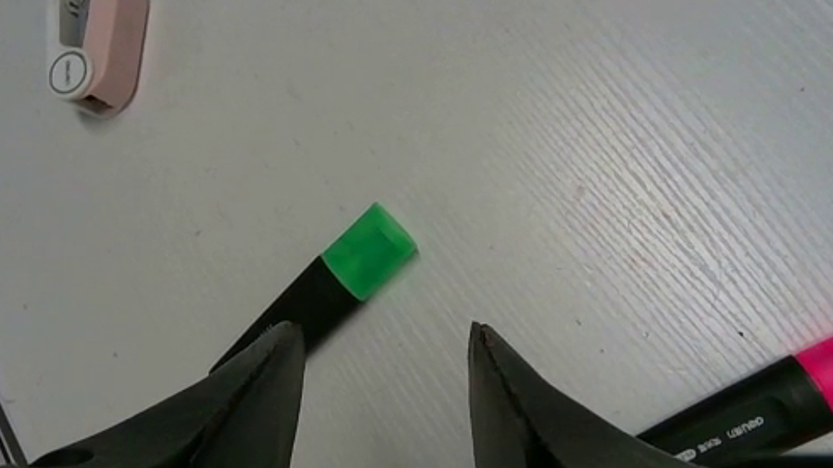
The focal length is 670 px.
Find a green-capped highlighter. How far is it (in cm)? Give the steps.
Location: (370, 251)
Endpoints: (293, 282), (334, 327)
Apparent size = sqrt((334 - 293)^2 + (327 - 282)^2) = 61 px
Physical size: about 2.5 cm
Depth = focal length * physical size / apparent size = 670 * 2.5 / 61 = 27.5 cm
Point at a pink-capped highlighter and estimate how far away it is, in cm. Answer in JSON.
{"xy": [820, 384], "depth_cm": 21.7}
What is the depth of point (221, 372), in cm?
11.2
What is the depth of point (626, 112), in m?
0.262
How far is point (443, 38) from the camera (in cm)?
28.8
